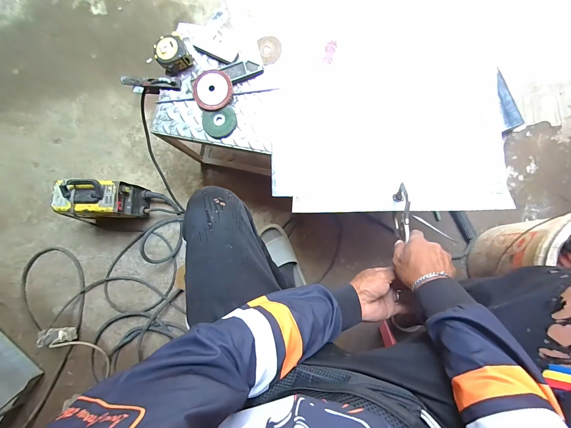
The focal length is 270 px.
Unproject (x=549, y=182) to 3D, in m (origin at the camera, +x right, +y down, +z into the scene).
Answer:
(0.809, -0.096, 0.833)

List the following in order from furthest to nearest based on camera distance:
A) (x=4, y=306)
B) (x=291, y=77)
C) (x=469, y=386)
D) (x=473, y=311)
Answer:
(x=4, y=306) → (x=291, y=77) → (x=473, y=311) → (x=469, y=386)

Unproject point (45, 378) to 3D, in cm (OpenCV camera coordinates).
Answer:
(-82.8, 56.7, 93.6)

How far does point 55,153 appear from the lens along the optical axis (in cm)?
106.6

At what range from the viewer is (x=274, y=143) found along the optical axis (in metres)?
0.647

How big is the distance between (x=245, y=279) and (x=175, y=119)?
0.481m

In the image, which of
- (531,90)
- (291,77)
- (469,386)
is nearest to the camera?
(469,386)

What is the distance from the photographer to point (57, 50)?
108.0 cm

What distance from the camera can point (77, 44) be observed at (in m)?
1.079

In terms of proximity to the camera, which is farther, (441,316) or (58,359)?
(58,359)

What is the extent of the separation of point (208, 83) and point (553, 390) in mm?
783

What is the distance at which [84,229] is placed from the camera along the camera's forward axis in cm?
98.0

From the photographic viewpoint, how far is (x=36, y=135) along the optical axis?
1066 mm

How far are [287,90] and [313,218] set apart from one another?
0.414 meters

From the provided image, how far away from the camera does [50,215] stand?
1031 mm

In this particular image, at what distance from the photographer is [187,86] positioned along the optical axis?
0.690m

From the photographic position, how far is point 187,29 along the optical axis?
717 mm

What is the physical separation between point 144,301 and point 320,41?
0.965 meters

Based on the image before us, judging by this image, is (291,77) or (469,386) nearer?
(469,386)

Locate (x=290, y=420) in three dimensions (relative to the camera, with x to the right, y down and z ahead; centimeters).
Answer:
(0.5, 20.0, 26.4)

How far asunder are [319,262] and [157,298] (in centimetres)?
57.5

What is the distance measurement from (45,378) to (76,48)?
1230 mm
